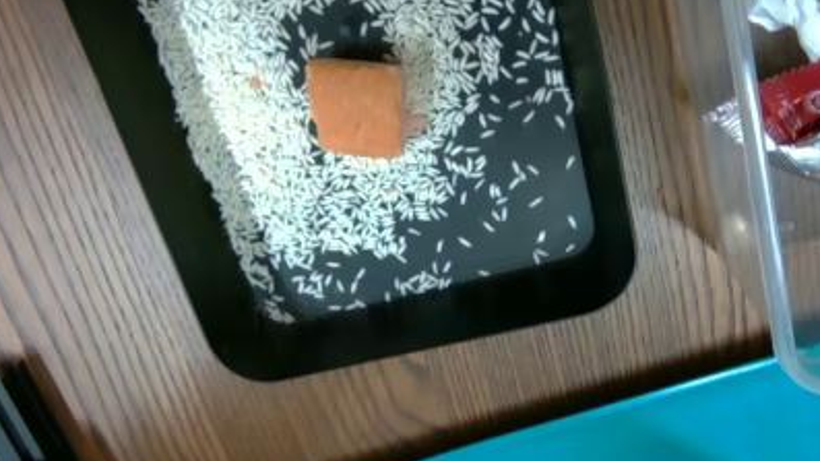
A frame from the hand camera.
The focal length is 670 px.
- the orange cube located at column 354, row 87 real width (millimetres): 36
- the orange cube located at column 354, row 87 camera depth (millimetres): 264
